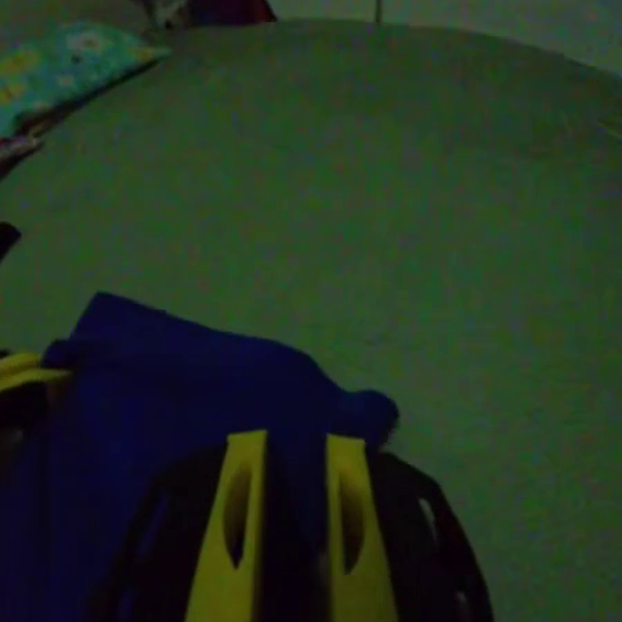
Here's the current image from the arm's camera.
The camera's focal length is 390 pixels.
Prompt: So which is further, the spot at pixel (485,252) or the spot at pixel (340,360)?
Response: The spot at pixel (485,252)

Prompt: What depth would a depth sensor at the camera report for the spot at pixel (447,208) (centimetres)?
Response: 35.2 cm

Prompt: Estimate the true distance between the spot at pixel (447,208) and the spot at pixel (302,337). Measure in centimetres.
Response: 19.5 cm

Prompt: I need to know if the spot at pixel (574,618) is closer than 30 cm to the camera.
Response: Yes

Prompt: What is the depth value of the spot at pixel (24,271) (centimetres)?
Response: 38.4 cm

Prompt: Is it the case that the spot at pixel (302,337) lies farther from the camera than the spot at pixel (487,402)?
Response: Yes

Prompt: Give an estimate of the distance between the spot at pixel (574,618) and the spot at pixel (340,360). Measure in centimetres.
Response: 20.3 cm

